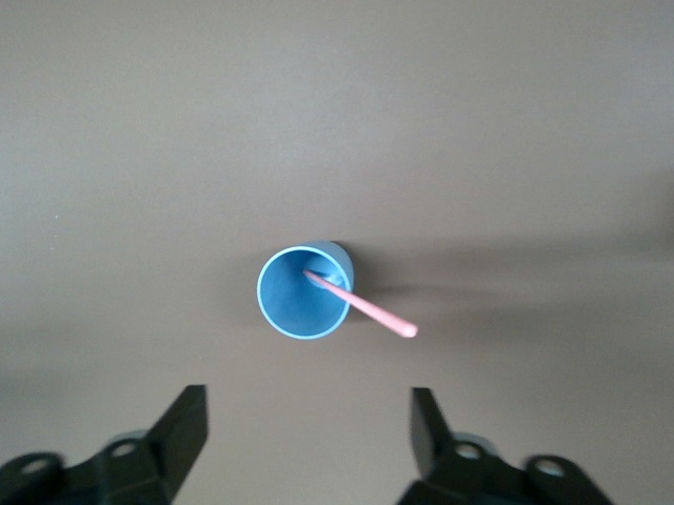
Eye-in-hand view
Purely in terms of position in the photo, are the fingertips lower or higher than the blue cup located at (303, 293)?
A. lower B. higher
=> A
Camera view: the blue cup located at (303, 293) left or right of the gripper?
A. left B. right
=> A
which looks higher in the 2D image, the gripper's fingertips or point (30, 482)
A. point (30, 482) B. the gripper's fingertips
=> B
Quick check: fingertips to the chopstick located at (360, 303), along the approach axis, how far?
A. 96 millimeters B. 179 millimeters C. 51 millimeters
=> A
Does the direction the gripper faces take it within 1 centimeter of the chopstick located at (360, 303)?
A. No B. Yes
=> A
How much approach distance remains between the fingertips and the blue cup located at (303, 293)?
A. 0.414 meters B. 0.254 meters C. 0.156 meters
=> B
